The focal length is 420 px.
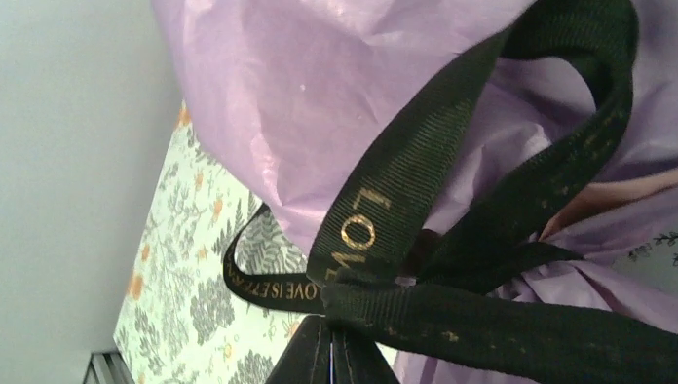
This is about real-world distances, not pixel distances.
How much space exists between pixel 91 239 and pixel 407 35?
1.650ft

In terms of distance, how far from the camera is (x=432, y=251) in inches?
4.43

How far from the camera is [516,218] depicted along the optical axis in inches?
4.18

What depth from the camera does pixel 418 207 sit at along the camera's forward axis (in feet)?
0.312

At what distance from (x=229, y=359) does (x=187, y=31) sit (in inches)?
9.17

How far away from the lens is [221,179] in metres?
0.370

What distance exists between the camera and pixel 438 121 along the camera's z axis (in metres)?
0.089

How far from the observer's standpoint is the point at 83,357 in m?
0.512

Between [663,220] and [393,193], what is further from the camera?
[663,220]

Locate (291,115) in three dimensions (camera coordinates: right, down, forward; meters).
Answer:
(-0.015, -0.025, 0.135)

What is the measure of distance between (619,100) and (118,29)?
51.7 centimetres

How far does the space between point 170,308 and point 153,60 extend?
29.8cm

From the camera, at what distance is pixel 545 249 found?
0.128 metres

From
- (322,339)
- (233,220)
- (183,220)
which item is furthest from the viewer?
(183,220)

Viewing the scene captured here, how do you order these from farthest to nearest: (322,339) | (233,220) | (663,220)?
1. (233,220)
2. (663,220)
3. (322,339)

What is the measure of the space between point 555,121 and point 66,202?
0.513 meters

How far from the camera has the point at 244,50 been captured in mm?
137

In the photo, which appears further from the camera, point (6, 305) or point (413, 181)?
point (6, 305)

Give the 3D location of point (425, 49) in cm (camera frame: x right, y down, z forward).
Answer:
(2.3, -3.9, 11.3)

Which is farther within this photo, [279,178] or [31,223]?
[31,223]

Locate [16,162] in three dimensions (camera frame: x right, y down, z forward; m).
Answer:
(-0.344, -0.032, 0.433)

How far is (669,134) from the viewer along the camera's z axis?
0.125 m

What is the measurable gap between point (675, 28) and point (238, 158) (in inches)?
5.49
